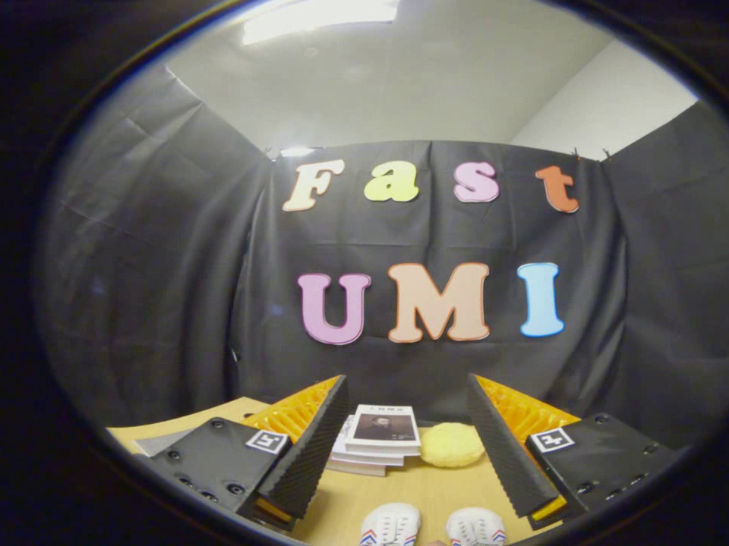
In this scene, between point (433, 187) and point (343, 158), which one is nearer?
point (433, 187)

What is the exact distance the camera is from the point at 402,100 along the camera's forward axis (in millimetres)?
1620

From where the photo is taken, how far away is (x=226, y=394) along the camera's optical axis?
86.7cm

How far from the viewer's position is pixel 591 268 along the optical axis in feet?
2.268

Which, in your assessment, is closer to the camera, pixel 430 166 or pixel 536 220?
pixel 536 220

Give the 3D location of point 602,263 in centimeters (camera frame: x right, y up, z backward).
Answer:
(95.6, 6.1, -67.1)

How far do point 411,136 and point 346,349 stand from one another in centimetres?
226.0

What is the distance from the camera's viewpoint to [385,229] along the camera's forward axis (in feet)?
3.268

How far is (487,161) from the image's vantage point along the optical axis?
0.964m

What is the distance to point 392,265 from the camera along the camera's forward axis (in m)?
0.947

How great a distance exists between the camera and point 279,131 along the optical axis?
2005mm

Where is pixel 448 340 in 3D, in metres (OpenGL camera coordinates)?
(0.294, -0.278, -0.825)

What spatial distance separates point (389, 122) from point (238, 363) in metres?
2.378

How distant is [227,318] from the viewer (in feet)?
3.230

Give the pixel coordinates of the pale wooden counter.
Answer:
(410,492)

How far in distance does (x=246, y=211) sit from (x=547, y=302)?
4.677 feet

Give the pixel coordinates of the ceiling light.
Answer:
(318, 23)

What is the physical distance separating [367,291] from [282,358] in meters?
0.491

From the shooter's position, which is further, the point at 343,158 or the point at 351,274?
the point at 343,158
